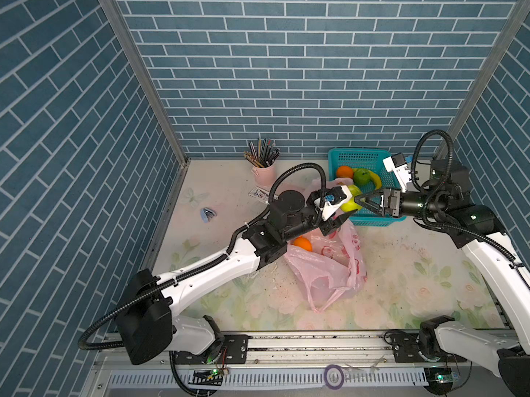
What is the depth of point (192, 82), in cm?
98.2
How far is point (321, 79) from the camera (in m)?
0.973
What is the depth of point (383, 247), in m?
0.960
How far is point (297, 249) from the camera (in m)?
0.790
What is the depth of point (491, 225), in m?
0.486
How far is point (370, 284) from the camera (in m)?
0.875
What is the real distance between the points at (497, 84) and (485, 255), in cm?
73.4
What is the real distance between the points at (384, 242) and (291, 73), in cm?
69.3
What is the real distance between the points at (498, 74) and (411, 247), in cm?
66.8
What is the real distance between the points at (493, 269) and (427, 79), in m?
0.757
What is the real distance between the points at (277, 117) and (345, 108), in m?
0.278
